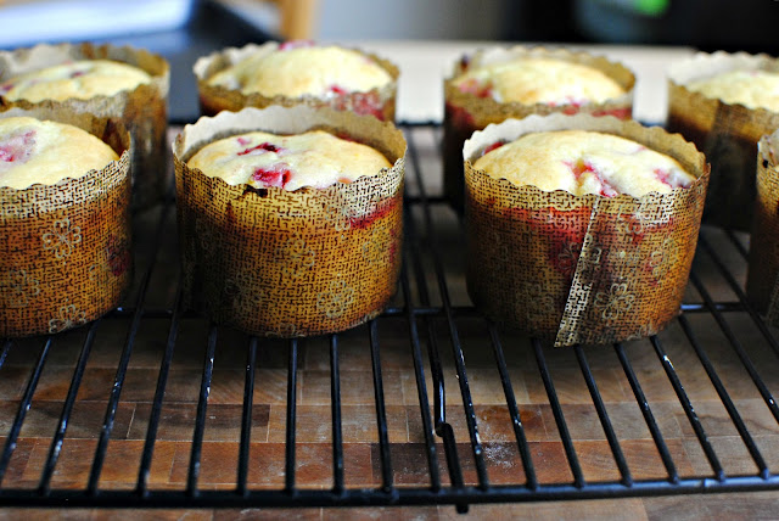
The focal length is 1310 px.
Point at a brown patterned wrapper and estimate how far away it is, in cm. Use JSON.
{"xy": [581, 244], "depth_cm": 38.5}
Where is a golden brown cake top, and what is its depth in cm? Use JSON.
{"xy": [583, 164], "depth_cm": 41.1}
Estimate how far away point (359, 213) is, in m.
0.386
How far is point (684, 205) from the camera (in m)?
0.384
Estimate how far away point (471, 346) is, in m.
0.424
